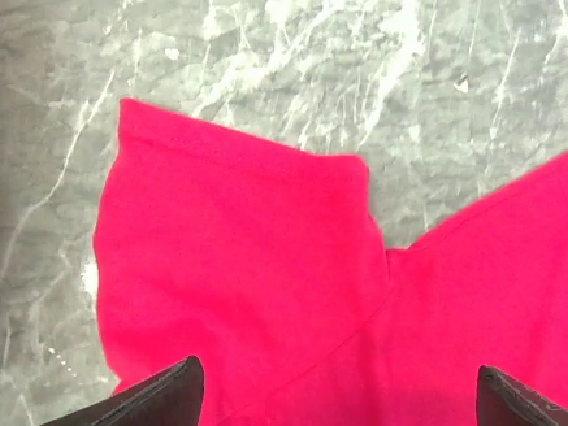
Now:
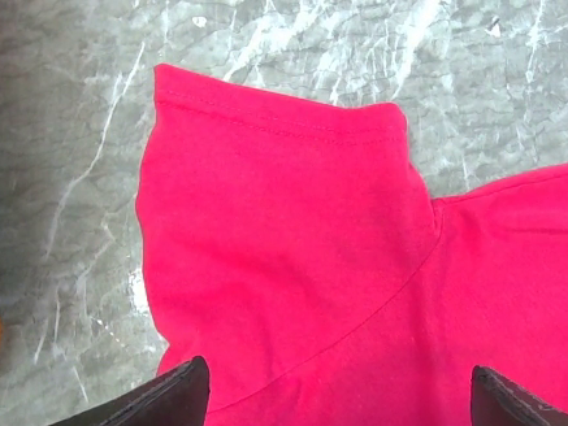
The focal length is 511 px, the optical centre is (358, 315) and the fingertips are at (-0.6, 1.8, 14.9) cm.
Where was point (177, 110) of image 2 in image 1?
[142, 145]
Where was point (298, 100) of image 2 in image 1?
[265, 142]
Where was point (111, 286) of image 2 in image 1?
[65, 315]
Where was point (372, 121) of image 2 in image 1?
[335, 171]
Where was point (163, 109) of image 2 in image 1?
[127, 143]
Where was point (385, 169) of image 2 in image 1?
[345, 219]
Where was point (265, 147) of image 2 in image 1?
[229, 187]
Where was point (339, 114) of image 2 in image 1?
[304, 161]
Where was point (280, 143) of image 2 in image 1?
[244, 184]
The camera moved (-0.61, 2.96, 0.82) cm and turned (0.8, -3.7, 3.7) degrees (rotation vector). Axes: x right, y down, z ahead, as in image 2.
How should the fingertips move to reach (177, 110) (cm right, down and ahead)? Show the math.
In image 1: (142, 145)
Lens distortion: small
With the camera's turn undone = (142, 145) rotated by (-0.8, 3.7, -3.7) degrees = (171, 170)
Parallax in y = 170 - 110 = 60 px
Pixels from centre = 170 - 315 = -145 px
Depth = (focal length · move down - pixels from centre · move ahead) / parallax = (511 · 2.96 - (-145) · 0.82) / 60 = (1512.56 - (-118.9)) / 60 = 1631.46 / 60 = 27.2 cm
Right of the camera = (x - centre x) · depth / focal length = (177 - 358) · 27.2 / 511 = -9.6 cm
Down from the camera = (y - centre y) · depth / focal length = (110 - 315) · 27.2 / 511 = -10.9 cm
From the fingertips = (right, down, depth) - fingertips = (-9.6, -10.9, 27.2) - (-0.6, 1.8, 14.9) = (-9.0, -12.7, 12.3) cm
Would closing now pinch that exact spot? no
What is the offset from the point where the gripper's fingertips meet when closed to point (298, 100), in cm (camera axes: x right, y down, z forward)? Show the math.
In image 1: (265, 142)
Lens distortion: small
With the camera's turn undone = (265, 142) rotated by (-0.8, 3.7, -3.7) degrees = (289, 157)
Parallax in y = 157 - 100 = 57 px
Pixels from centre = 157 - 315 = -158 px
Depth = (focal length · move down - pixels from centre · move ahead) / parallax = (511 · 2.96 - (-158) · 0.82) / 57 = (1512.56 - (-129.56)) / 57 = 1642.12 / 57 = 28.8 cm
Right of the camera = (x - centre x) · depth / focal length = (298 - 358) · 28.8 / 511 = -3.4 cm
Down from the camera = (y - centre y) · depth / focal length = (100 - 315) · 28.8 / 511 = -12.1 cm
From the fingertips = (right, down, depth) - fingertips = (-3.4, -12.1, 28.8) - (-0.6, 1.8, 14.9) = (-2.8, -13.9, 13.9) cm
Would closing now pinch that exact spot? no
